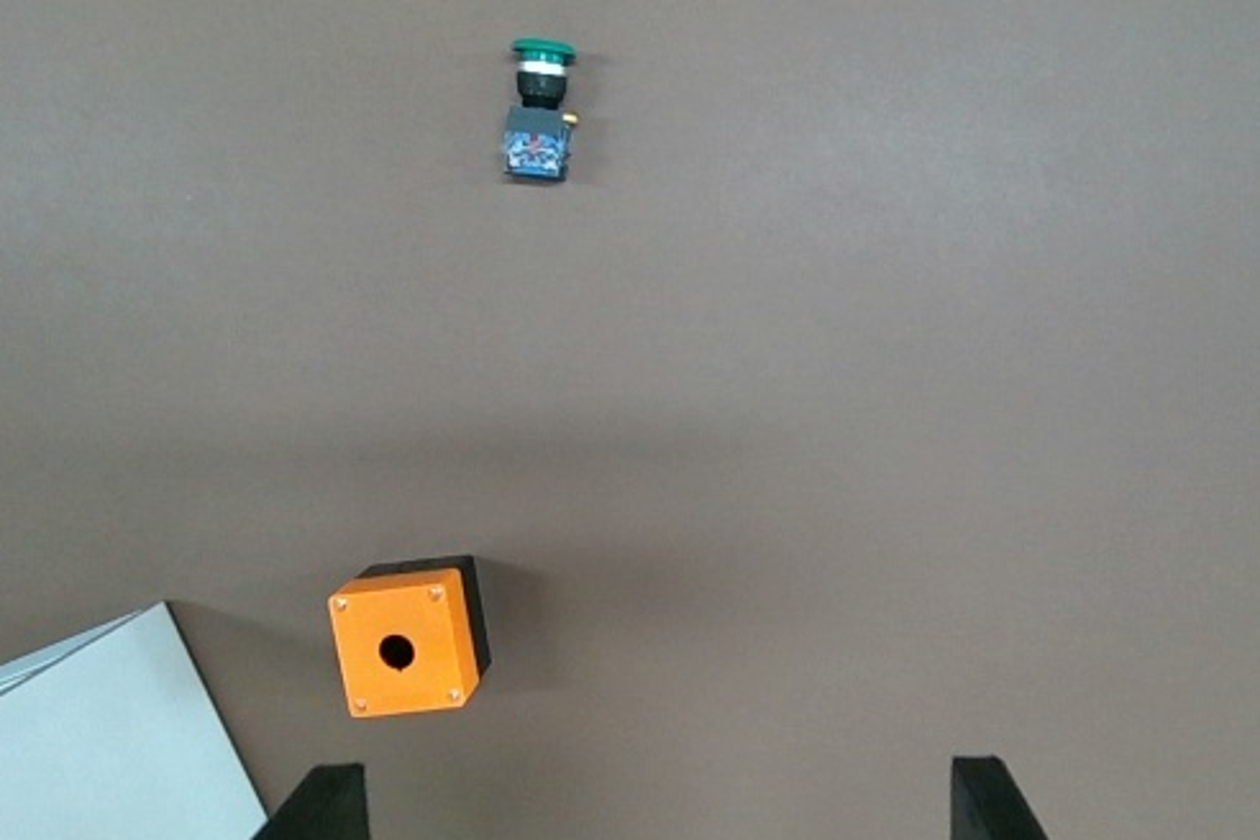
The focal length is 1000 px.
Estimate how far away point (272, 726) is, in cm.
67.2
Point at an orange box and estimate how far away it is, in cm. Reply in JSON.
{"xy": [408, 621], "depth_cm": 59.2}
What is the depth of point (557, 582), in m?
0.65
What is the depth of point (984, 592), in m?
0.64
